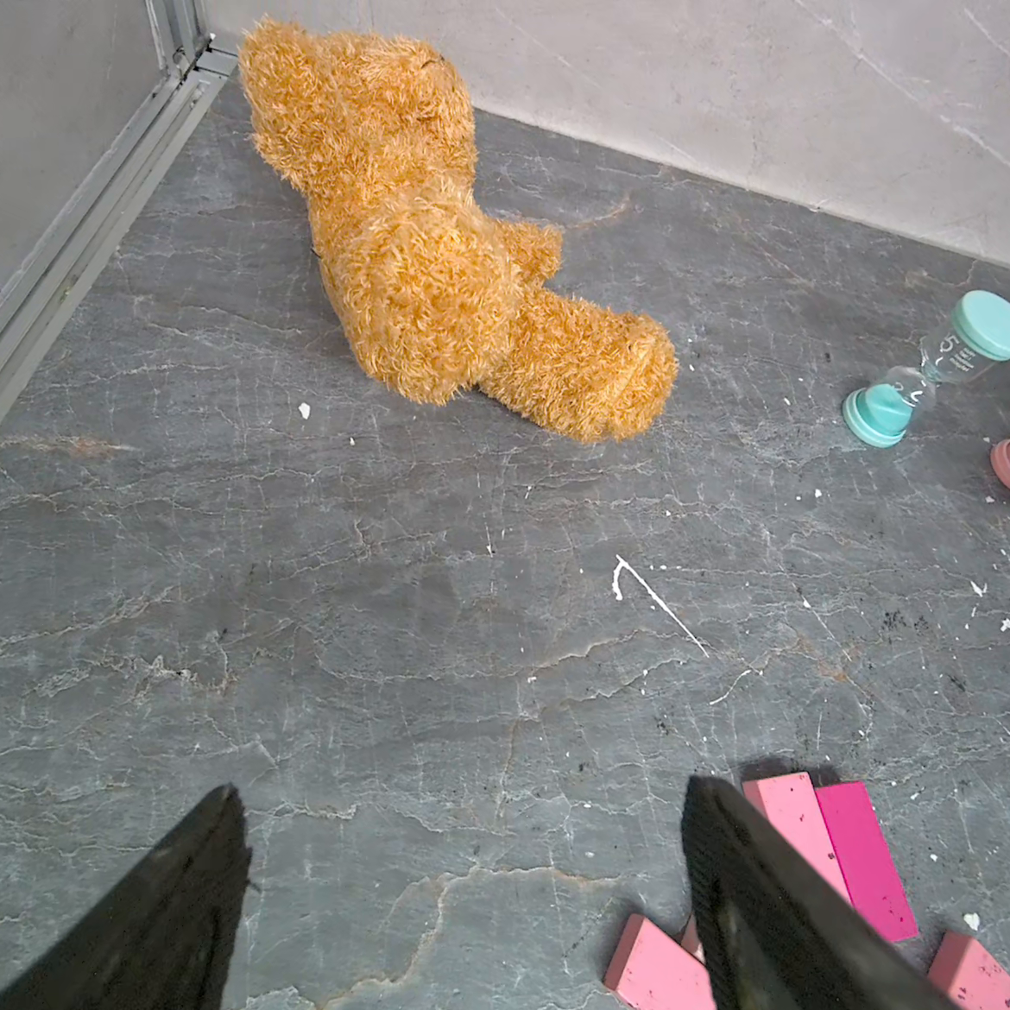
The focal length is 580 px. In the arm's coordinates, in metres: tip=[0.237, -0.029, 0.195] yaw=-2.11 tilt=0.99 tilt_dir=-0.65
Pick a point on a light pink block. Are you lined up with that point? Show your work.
Light pink block: pixel (654, 976)
Where the gripper would land if lowered vertically: (403, 840)
Gap right in the image: about 0.105 m
Gap up in the image: about -0.047 m
Image right, in the arm's axes = (cos(yaw), sin(yaw)) = (cos(-2.11), sin(-2.11)) = (-0.513, -0.858)
Image up, in the arm's axes = (-sin(yaw), cos(yaw)) = (0.858, -0.513)
Move = gap right * image right + gap up * image up = 0.105 * (-0.513, -0.858) + (-0.047) * (0.858, -0.513) = (-0.094, -0.066) m
New position = tip + move = (0.237, -0.029) + (-0.094, -0.066) = (0.143, -0.095) m
Distance to move = sqrt((-0.094)^2 + (-0.066)^2) = 0.115 m
Lined up (within 0.02 m)? 0.115 >= 0.02, so no
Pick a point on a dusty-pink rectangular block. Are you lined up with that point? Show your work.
Dusty-pink rectangular block: pixel (965, 973)
Where the gripper would land if lowered vertically: (403, 840)
Gap right in the image: about 0.248 m
Gap up in the image: about -0.050 m
Image right, in the arm's axes = (cos(yaw), sin(yaw)) = (cos(-2.11), sin(-2.11)) = (-0.513, -0.858)
Image up, in the arm's axes = (-sin(yaw), cos(yaw)) = (0.858, -0.513)
Move = gap right * image right + gap up * image up = 0.248 * (-0.513, -0.858) + (-0.050) * (0.858, -0.513) = (-0.170, -0.187) m
New position = tip + move = (0.237, -0.029) + (-0.170, -0.187) = (0.067, -0.216) m
Distance to move = sqrt((-0.170)^2 + (-0.187)^2) = 0.253 m
Lined up (within 0.02 m)? 0.253 >= 0.02, so no
